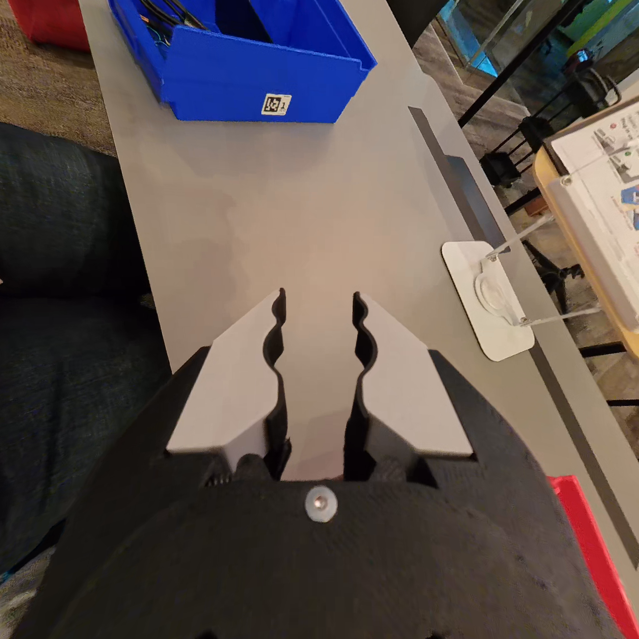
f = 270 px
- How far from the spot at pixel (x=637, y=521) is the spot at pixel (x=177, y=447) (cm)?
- about 79.9 centimetres
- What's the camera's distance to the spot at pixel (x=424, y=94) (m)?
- about 0.664 metres
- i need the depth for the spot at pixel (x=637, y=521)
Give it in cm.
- about 47.7 centimetres
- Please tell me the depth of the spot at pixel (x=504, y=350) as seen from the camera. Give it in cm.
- about 46.6 centimetres
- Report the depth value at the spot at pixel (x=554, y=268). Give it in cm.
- about 180.7 centimetres
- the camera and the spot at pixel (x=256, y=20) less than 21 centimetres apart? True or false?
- false
